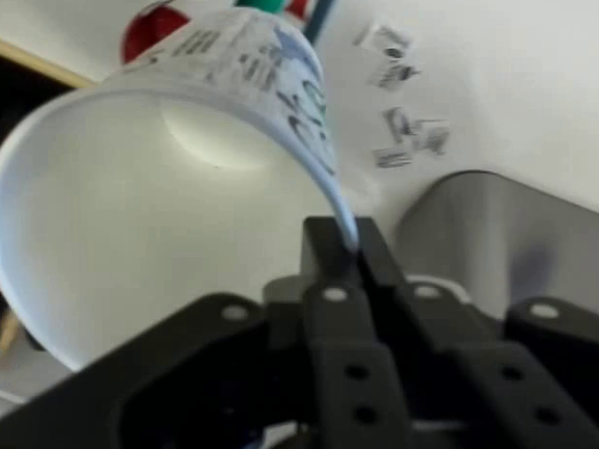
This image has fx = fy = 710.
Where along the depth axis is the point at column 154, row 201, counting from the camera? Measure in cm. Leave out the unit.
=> 20.3
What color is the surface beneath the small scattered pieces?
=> White
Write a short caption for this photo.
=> A black robotic gripper grasps the rim of a white paper cup with printed lettering.
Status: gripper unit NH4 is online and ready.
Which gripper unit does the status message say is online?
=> NH4
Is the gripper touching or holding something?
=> Yes, it is.
